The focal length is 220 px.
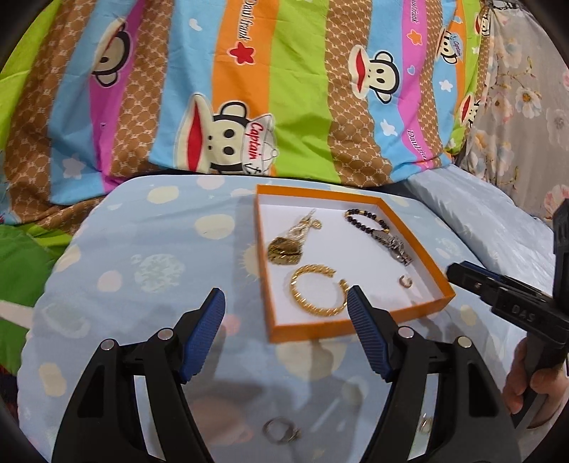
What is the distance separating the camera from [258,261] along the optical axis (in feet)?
0.73

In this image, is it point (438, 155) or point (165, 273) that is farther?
point (438, 155)

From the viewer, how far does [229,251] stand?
22.7 centimetres

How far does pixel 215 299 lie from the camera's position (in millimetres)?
103

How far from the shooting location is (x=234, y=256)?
0.731ft

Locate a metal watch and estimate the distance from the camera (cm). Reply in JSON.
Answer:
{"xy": [396, 248], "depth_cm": 26.9}

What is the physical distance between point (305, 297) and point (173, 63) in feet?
1.65

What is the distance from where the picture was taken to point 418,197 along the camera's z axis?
467 mm

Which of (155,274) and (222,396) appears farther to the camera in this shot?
(155,274)

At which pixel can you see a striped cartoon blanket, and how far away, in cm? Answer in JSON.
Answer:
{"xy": [248, 89], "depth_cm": 39.4}

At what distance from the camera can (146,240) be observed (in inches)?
8.36

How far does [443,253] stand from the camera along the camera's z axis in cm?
29.5

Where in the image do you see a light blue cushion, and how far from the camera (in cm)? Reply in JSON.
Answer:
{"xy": [142, 249], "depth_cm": 20.1}

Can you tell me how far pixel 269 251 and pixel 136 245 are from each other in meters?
0.15

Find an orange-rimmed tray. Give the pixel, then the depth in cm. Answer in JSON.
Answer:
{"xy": [327, 329], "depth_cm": 15.3}

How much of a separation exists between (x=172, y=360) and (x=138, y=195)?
0.30 metres

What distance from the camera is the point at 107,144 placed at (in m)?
0.34

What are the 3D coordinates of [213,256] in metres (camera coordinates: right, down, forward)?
(-0.073, 0.026, 0.216)

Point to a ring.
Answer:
(280, 431)

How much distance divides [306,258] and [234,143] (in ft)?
0.96

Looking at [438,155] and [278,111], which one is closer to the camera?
[278,111]

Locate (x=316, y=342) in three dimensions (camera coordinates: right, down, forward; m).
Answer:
(0.026, 0.090, 0.161)
